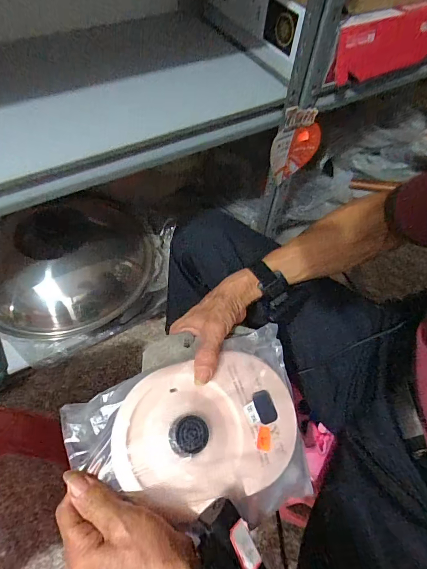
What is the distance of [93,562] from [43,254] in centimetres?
60.3

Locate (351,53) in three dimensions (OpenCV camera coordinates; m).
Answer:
(0.250, -0.419, 0.620)

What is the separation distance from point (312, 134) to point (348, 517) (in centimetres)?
67.2

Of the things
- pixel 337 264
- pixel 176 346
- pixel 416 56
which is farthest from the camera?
pixel 416 56

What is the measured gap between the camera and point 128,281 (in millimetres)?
864

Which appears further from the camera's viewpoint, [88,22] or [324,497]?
[88,22]

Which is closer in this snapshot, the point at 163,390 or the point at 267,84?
the point at 163,390

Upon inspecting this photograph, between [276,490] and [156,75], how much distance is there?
2.277ft

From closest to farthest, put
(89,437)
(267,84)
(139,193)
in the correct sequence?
(89,437)
(267,84)
(139,193)

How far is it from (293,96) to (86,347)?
0.74 metres

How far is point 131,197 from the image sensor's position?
96.6 cm

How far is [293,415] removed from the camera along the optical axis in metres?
0.40

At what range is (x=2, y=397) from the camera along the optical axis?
2.598 feet

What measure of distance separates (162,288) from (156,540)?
2.023 ft

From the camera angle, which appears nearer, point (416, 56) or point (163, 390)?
point (163, 390)

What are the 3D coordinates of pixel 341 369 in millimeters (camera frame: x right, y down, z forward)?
(194, 129, 518)

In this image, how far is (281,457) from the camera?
0.37m

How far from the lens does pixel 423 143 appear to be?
124.2cm

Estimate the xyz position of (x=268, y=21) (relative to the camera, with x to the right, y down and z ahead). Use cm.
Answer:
(11.2, -53.3, 69.1)

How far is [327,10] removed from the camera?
1.760 ft

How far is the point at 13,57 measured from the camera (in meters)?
0.74

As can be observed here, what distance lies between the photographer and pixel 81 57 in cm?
81.1

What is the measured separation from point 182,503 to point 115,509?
63 millimetres
